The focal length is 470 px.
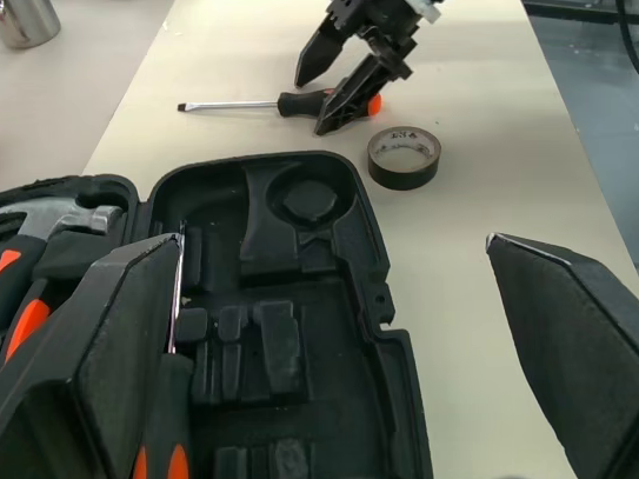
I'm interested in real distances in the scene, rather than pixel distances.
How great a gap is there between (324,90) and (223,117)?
3.58 inches

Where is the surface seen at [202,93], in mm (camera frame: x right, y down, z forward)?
(-108, -135, 419)

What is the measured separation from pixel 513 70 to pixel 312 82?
175 mm

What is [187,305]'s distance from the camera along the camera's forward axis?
0.855 feet

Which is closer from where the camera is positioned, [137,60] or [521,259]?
[521,259]

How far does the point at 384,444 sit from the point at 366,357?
4.3 centimetres

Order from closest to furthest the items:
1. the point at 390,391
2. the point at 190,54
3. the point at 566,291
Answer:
1. the point at 566,291
2. the point at 390,391
3. the point at 190,54

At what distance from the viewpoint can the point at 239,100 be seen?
407 mm

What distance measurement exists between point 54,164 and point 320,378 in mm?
295

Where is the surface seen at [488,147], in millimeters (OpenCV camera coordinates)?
(126, -69, 348)

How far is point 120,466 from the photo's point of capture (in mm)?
68

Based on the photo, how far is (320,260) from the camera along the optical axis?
0.906 ft

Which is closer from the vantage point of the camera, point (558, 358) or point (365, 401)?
point (558, 358)

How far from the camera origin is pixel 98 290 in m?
0.069

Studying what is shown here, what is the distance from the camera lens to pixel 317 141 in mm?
366

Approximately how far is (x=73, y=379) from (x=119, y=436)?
1.6 centimetres

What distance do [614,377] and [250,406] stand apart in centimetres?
19.0

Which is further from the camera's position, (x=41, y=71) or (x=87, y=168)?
(x=41, y=71)

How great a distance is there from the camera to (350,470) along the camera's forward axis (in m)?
0.211

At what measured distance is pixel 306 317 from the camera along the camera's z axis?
0.260m

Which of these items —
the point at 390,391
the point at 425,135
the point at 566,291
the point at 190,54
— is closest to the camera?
the point at 566,291

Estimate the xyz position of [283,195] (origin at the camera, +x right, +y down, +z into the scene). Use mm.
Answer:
(-25, -29, 308)

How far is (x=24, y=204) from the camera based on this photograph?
0.310m
